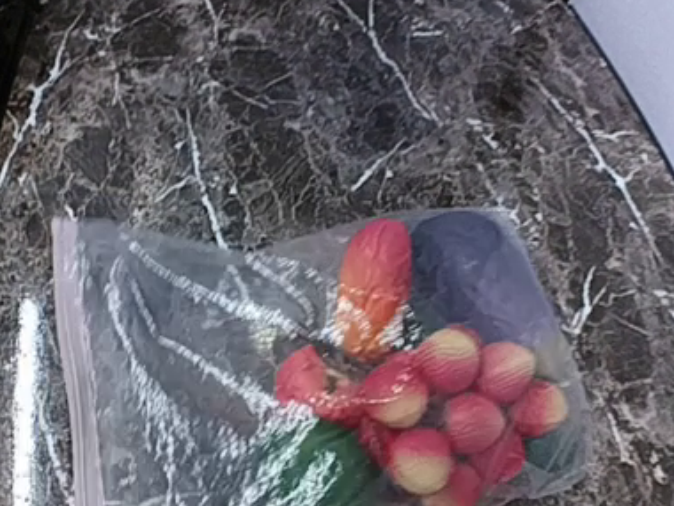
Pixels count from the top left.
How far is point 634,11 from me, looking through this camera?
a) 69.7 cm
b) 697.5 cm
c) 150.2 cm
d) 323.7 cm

a

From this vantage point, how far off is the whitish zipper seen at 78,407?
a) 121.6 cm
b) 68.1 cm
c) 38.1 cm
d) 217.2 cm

c

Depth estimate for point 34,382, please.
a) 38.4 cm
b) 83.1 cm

a

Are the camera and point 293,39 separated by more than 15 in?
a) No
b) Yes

b

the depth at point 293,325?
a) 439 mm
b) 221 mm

a

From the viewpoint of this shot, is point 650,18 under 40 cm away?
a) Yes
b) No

b

